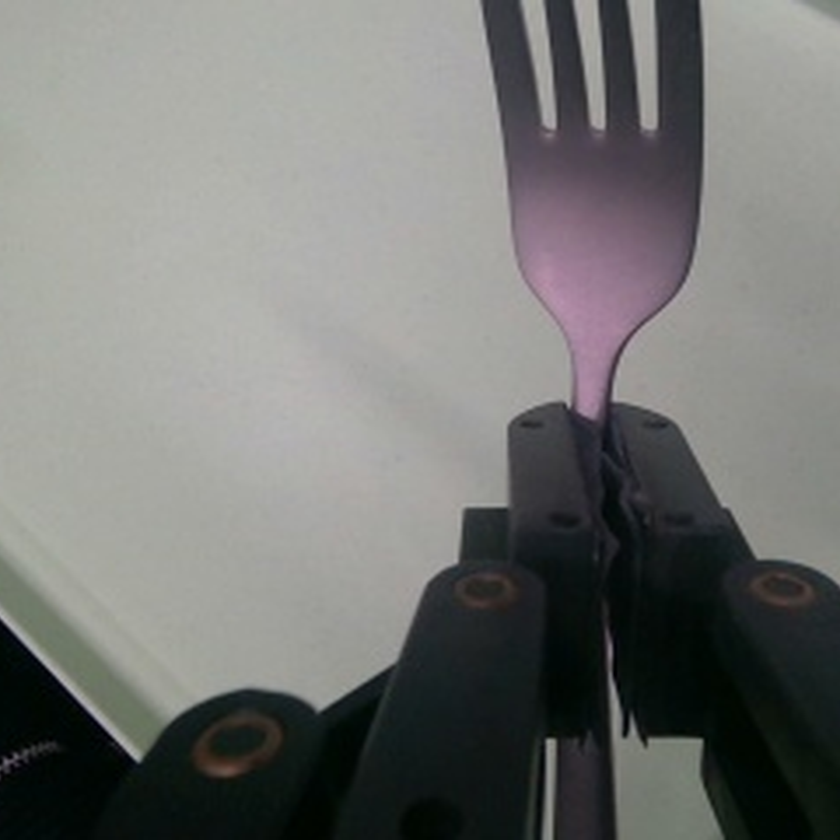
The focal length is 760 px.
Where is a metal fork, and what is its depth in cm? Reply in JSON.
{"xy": [607, 183], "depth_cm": 9.7}
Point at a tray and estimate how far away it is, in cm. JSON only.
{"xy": [173, 344], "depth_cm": 22.5}
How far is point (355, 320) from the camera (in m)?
0.21
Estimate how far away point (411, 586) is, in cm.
20.3
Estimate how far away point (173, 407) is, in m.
0.22
